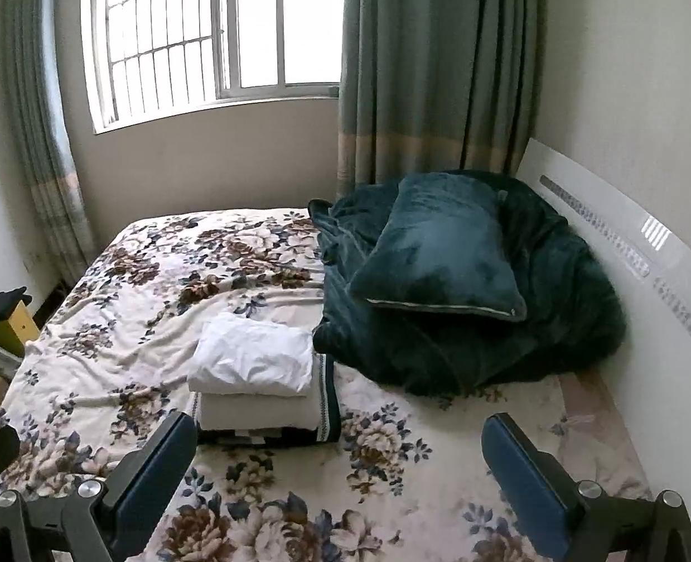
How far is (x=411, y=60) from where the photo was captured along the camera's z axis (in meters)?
1.19

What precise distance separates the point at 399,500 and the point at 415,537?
0.267ft

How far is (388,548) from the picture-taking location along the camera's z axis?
46.1 centimetres

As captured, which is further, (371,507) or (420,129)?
(420,129)

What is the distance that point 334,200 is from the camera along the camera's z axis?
165.5 centimetres

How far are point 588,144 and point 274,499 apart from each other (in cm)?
137.3

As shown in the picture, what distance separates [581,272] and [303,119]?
49.85 inches

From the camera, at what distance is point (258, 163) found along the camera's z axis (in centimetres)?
154.3

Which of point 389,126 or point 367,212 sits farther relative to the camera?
point 389,126

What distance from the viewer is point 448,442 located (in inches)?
25.27

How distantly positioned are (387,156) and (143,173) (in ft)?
4.03

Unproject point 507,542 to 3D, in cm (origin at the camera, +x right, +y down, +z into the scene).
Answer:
(31.0, 47.7, 45.0)

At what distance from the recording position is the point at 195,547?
0.42m

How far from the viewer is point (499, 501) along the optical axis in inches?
20.63

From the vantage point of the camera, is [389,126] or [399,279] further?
[389,126]

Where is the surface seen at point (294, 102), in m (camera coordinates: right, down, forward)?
(-0.223, -0.809, 1.391)

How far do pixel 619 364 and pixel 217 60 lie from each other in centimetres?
201.1

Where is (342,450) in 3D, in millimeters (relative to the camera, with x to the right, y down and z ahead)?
(-6, 336, 627)

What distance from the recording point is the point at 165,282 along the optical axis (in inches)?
40.57

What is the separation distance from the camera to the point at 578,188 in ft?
3.22

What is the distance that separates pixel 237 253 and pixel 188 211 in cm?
72.3

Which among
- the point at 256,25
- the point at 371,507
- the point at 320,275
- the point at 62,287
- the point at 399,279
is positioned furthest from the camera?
the point at 62,287

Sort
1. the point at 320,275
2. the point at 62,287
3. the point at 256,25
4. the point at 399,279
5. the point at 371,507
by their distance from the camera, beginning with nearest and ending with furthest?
the point at 371,507 < the point at 399,279 < the point at 320,275 < the point at 256,25 < the point at 62,287
